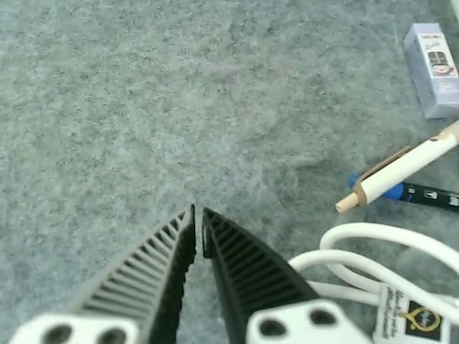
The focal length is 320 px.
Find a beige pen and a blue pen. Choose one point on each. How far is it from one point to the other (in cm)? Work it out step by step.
Beige pen: at (406, 163), depth ≈ 16.5 cm
Blue pen: at (420, 193), depth ≈ 16.4 cm
Offset in the image plane ≈ 1.6 cm
Depth offset = 16.5 - 16.4 = 0.1 cm
Total distance = sqrt(offset in the image plane^2 + depth offset^2) = sqrt(1.6^2 + 0.1^2) = 1.6 cm
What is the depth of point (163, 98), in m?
0.203
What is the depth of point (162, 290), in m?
0.089
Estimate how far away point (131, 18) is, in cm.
23.3
